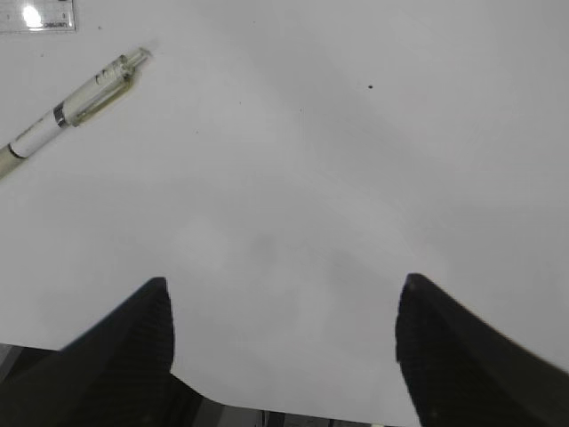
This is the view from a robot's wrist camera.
What's the planar correction from the current tool axis to the pen at (113, 80), in cm?
left: 8.9 / up: 3.2

Along the direction of approach, how far does the pen at (113, 80) lie ahead of the tips, in cm? Digits only.
14.7

